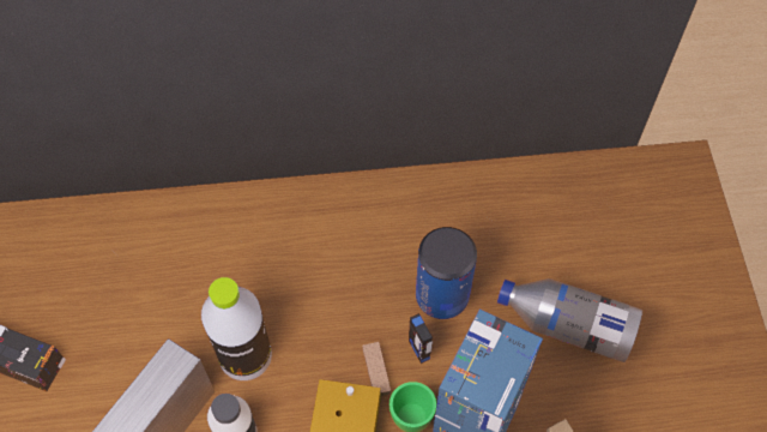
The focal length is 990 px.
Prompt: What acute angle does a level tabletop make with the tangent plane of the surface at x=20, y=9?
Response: 90°

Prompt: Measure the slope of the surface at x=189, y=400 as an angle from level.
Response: 90°

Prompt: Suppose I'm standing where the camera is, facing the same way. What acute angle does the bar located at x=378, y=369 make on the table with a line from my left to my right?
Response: 77°

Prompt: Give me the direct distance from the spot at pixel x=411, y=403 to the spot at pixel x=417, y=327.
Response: 97 mm

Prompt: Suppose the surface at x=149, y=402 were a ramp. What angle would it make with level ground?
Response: 0°

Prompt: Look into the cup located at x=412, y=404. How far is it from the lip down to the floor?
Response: 46 mm

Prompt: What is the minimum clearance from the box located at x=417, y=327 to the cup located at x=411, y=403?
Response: 40 mm

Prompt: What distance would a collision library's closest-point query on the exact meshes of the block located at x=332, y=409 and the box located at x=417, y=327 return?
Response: 64 mm

